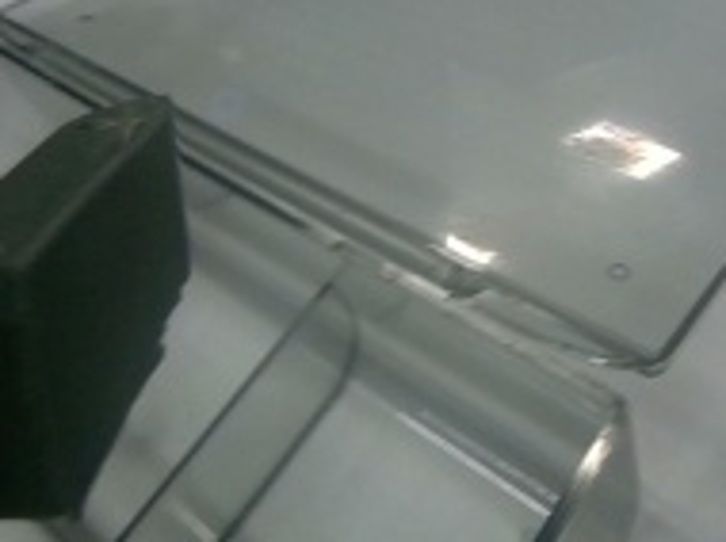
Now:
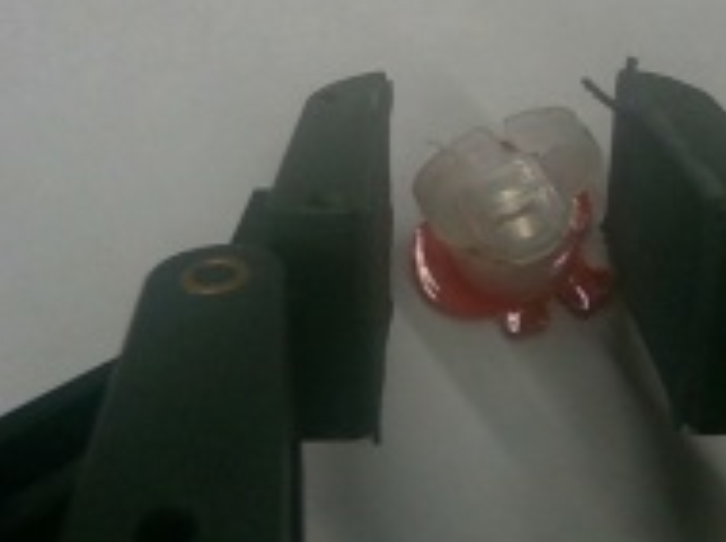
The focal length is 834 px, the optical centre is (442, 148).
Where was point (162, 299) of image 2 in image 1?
on the gripper
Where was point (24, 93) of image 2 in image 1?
out of view
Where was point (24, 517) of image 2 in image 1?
on the gripper
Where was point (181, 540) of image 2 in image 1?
on the gripper
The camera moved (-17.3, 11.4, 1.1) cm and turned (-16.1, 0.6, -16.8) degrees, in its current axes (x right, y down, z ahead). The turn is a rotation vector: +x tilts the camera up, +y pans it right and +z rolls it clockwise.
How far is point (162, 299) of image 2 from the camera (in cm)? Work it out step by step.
Same point in image 1: it moves with the camera, so can't triangulate
Depth by eye ≈ 6.5 cm
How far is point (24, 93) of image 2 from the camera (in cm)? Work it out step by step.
Same point in image 1: out of view, so can't triangulate
Depth by eye ≈ 12.9 cm
